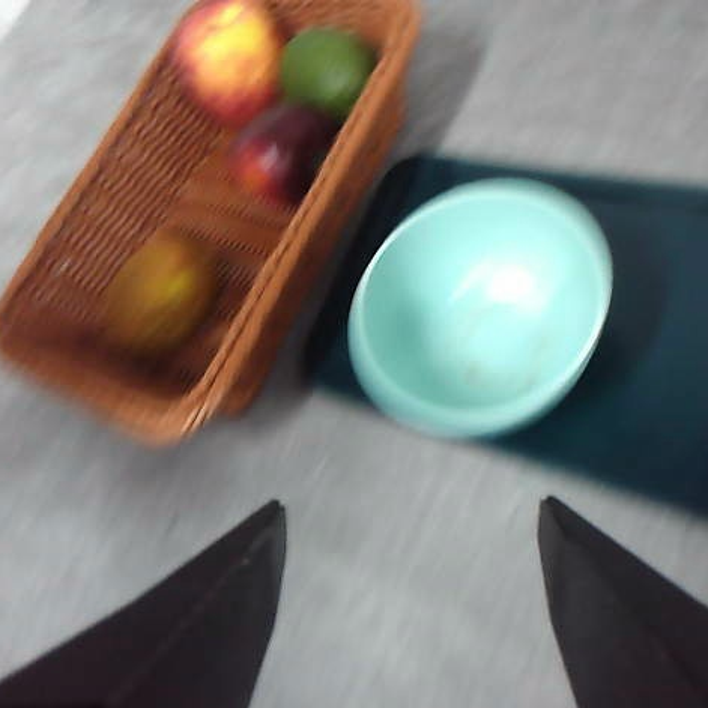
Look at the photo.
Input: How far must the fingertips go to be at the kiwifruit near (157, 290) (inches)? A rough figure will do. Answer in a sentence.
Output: Right now, the kiwifruit near (157, 290) is 13 in from the gripper tips.
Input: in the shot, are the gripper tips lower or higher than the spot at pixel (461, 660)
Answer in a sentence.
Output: The gripper tips are higher in the shot.
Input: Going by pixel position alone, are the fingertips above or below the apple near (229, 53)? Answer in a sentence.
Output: In the camera image, the fingertips are below the apple near (229, 53).
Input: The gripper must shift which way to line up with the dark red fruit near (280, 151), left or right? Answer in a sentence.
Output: To center on the dark red fruit near (280, 151), the arm must translate left.
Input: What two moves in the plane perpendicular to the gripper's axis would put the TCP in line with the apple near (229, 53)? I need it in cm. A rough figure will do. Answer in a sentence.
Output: The sideways and vertical offset from the gripper's axis to the apple near (229, 53) is 12 cm left and 10 cm up.
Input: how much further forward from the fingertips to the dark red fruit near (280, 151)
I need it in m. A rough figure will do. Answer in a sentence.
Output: The dark red fruit near (280, 151) lies ahead of the gripper tips, along the gripper axis, by 0.31 m.
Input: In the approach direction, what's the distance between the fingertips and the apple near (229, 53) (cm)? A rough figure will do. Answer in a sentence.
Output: The gripper's remaining advance to be level with the apple near (229, 53) is 37 cm.
